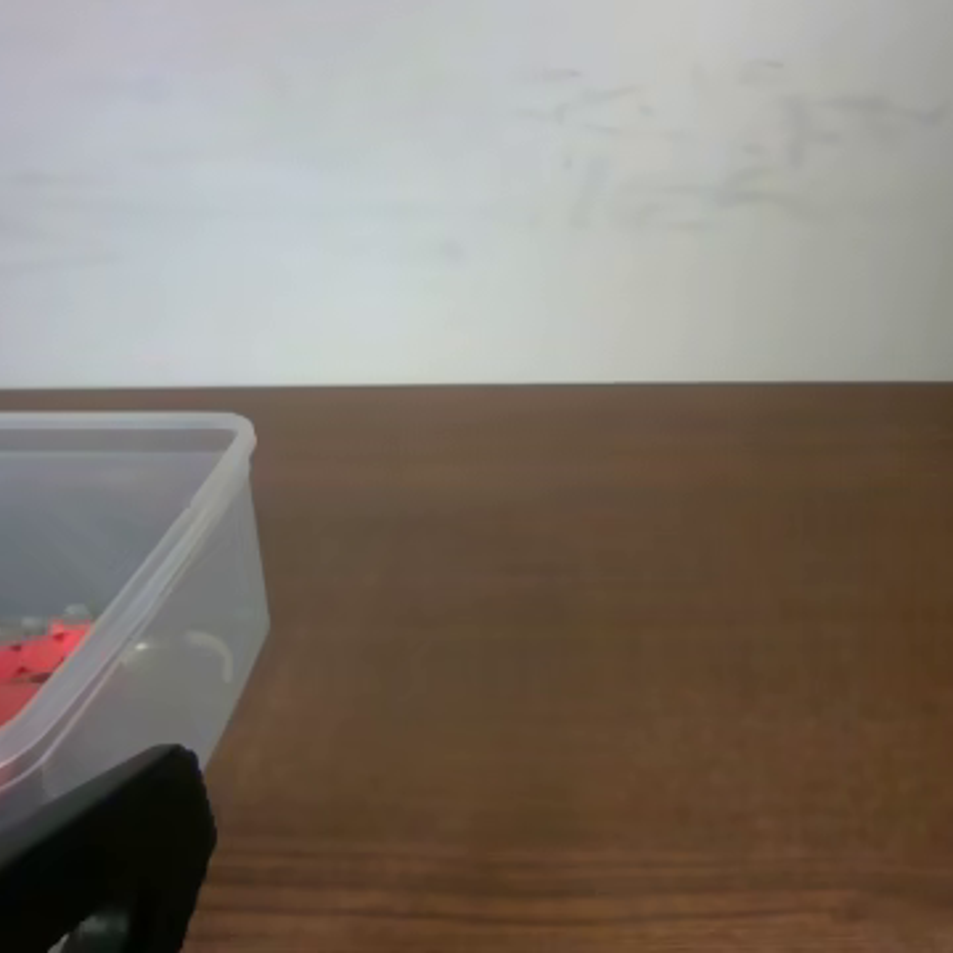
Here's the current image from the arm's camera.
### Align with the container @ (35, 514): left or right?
left

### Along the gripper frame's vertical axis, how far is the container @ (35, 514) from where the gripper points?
down by 3.8 inches

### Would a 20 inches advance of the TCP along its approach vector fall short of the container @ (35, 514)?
no

